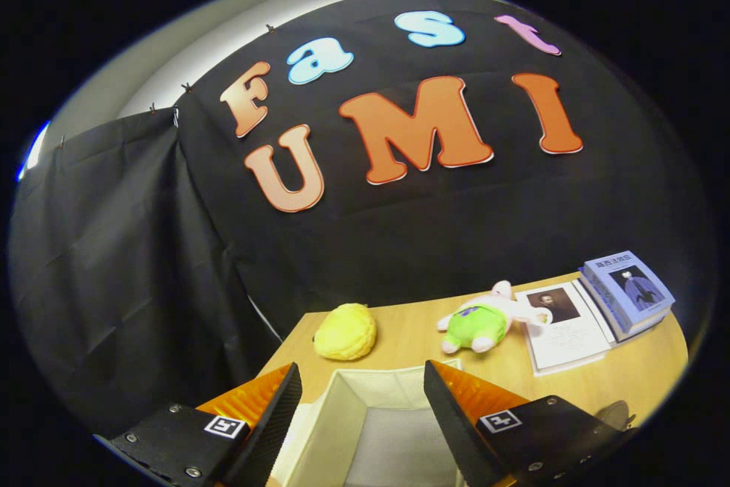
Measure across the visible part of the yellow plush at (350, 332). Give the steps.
True size ≈ 15.2 cm
Opposite edges: (315, 332), (377, 332)
Apparent size = 377 − 315 = 62 px
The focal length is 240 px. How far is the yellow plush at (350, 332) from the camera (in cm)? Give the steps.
Distance = focal length × true size ÷ apparent size = 240 × 15.2 ÷ 62 = 58.8 cm
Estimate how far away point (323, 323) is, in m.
0.60
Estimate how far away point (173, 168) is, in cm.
74.8
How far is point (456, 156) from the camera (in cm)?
55.9
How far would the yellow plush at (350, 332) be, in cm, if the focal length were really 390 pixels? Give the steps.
Distance = focal length × true size ÷ apparent size = 390 × 15.2 ÷ 62 = 95.6 cm
